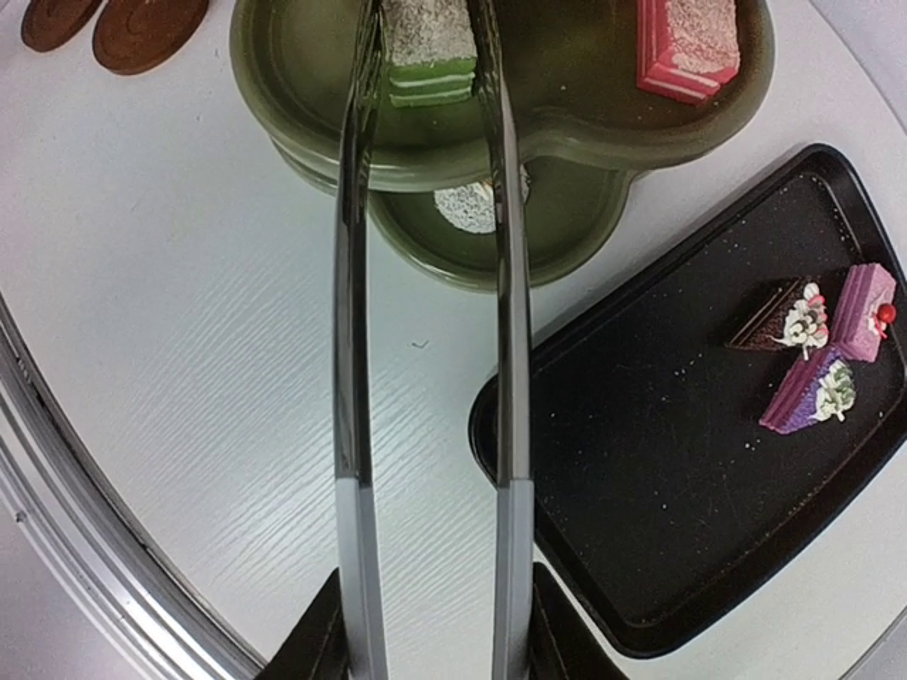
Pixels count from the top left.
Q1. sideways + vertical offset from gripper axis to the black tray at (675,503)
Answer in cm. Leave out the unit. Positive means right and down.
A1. (15.8, 13.8)

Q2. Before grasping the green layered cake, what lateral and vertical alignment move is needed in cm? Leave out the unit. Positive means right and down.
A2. (-0.2, -11.1)

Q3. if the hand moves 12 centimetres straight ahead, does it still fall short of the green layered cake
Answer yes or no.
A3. no

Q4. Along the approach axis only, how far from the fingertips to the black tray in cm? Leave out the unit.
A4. 14.9

